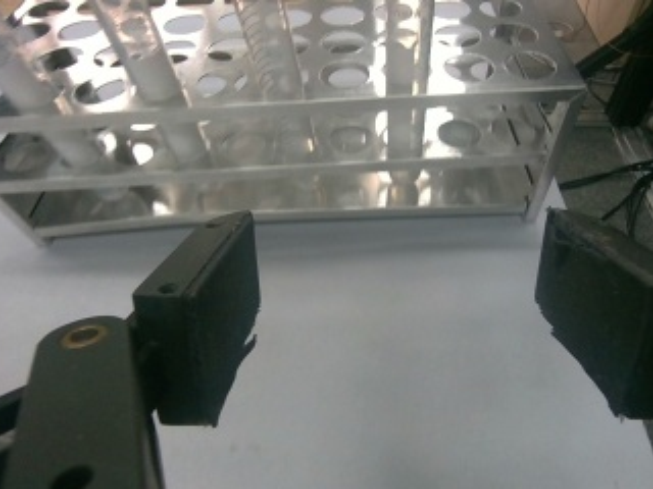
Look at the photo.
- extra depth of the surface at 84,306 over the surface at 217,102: 3.7 cm
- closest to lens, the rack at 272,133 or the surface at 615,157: the rack at 272,133
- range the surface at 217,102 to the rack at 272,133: 2.4 cm
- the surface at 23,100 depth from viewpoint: 17.1 cm
